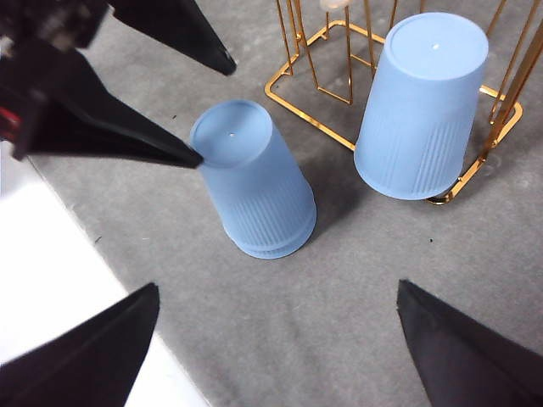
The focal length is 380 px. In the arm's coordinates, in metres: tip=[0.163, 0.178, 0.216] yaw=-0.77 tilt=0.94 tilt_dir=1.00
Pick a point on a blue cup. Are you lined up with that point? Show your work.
Blue cup: pixel (260, 192)
Spot straight below the gripper: (343, 373)
Offset right in the picture ≈ -0.038 m
Offset up in the picture ≈ 0.101 m
Picture right, in the arm's axes = (cos(yaw), sin(yaw)) = (cos(-0.77), sin(-0.77)) = (0.718, -0.696)
Picture up, in the arm's axes = (-sin(yaw), cos(yaw)) = (0.696, 0.718)
Move = offset right · picture right + offset up · picture up = -0.038 · (0.718, -0.696) + 0.101 · (0.696, 0.718) = (0.043, 0.099) m
New position = tip + move = (0.163, 0.178) + (0.043, 0.099) = (0.206, 0.277) m
Distance to move = √(0.043² + 0.099²) = 0.108 m
Lined up (within 0.02 m)? 0.108 ≥ 0.02, so no
